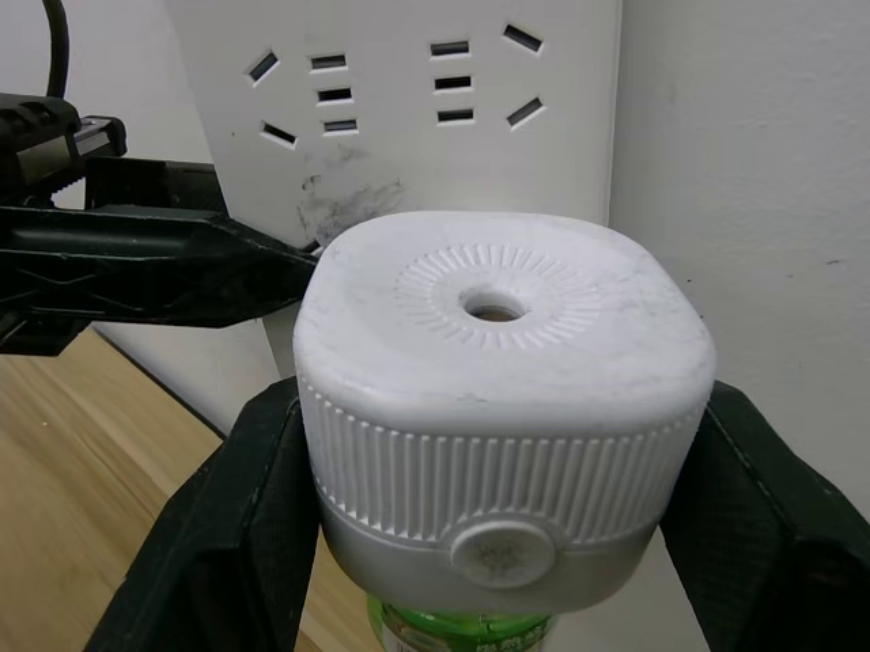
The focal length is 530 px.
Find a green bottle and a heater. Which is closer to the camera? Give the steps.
Green bottle: pixel (464, 633), depth ≈ 8.9 cm
Heater: pixel (502, 406), depth ≈ 5.9 cm
Comparison: 5.9 < 8.9
Closer to the camera: heater
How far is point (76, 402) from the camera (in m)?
0.44
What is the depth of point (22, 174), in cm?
12.4
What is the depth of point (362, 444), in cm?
6.3
